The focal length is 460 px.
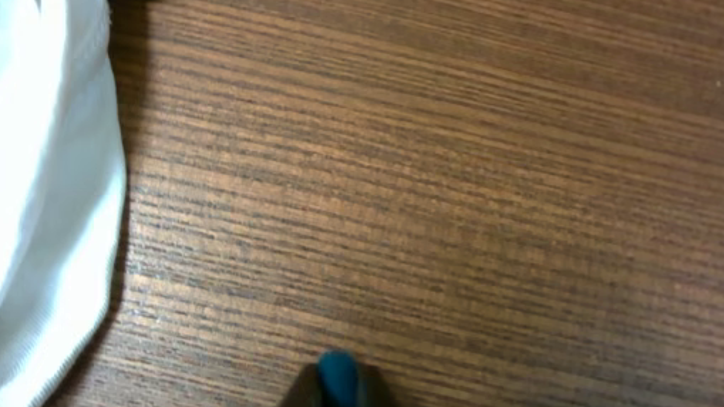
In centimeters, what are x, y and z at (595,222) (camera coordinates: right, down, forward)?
(5.8, 0.5, 11.6)

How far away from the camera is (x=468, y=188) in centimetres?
11.5

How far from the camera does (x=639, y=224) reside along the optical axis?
118 mm

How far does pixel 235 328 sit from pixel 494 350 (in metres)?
0.059

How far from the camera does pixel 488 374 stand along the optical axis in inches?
4.07

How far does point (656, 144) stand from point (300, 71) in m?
0.095

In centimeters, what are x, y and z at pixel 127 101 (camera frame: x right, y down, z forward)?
(-5.8, -2.5, 11.2)

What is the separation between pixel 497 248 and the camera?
112 mm

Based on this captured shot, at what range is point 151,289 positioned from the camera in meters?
0.101

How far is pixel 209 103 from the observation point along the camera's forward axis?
0.376 ft

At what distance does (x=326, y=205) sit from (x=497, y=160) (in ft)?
0.147

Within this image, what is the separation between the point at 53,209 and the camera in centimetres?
9.3

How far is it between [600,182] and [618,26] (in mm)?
48

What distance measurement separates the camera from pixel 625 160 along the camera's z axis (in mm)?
122

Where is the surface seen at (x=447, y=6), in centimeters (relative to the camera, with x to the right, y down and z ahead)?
(2.3, -5.4, 12.9)

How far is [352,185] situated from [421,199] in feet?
0.057

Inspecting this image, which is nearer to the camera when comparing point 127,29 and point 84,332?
point 84,332

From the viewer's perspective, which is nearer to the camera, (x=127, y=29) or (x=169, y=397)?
(x=169, y=397)

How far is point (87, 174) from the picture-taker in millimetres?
99

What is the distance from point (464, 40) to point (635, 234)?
0.066m

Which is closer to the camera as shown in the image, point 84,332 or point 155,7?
point 84,332
